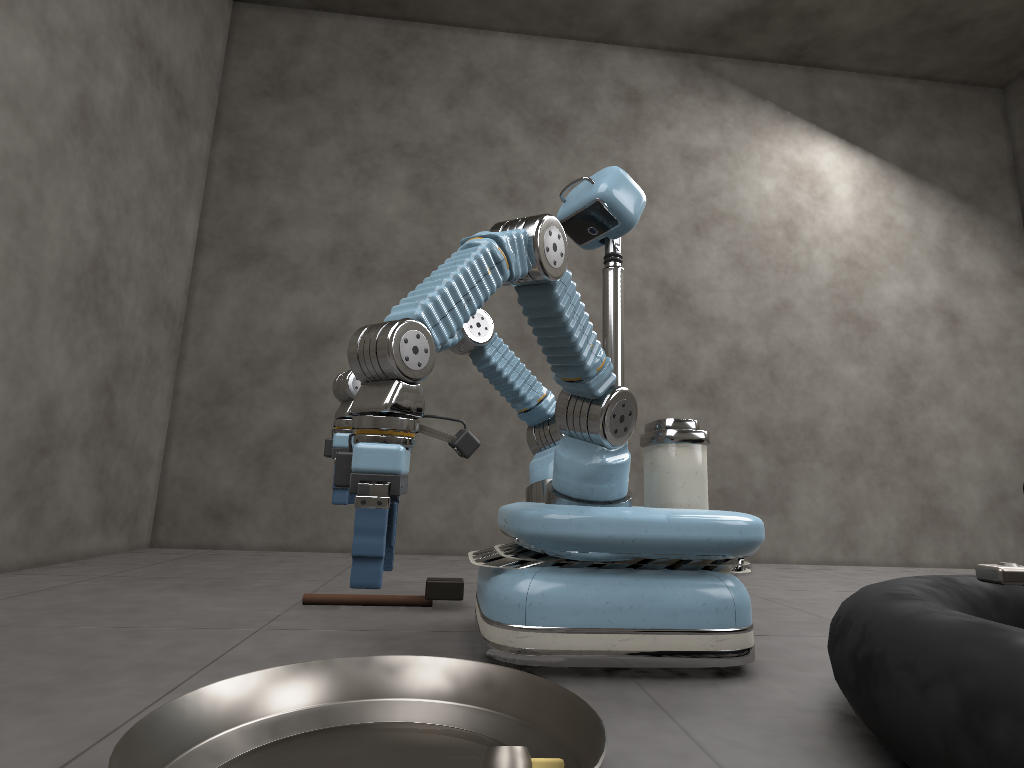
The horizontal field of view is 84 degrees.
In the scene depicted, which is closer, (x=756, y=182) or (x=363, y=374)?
(x=363, y=374)

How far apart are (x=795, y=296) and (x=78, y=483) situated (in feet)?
11.606

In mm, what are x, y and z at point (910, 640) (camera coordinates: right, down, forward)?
(422, 272, 605)

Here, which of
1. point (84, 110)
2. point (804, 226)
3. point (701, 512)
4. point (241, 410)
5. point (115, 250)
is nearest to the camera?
point (701, 512)

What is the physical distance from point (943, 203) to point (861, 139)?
2.069ft

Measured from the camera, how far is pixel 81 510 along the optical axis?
2157 mm

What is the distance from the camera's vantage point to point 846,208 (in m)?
3.411

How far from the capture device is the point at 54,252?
1.940 m

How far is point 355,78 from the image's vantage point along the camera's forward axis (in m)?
3.235

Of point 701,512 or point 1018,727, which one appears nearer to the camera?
point 1018,727

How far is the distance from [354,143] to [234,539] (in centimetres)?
216.1

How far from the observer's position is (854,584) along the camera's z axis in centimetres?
225.3

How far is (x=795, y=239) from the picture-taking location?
3334mm

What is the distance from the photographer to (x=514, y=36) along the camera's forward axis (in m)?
3.398

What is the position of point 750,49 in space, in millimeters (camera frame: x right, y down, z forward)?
(1444, -2026, 3460)

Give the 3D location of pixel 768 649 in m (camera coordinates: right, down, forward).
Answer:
(0.528, 0.546, 1.175)

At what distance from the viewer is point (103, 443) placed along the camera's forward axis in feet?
7.447

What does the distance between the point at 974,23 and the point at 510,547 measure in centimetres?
407.0

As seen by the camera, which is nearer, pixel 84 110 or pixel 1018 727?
pixel 1018 727

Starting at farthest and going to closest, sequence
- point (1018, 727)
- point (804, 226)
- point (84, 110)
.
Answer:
point (804, 226) > point (84, 110) > point (1018, 727)

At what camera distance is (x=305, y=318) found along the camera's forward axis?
9.655 ft

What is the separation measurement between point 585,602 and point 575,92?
3198 millimetres

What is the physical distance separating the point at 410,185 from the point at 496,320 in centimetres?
89.7
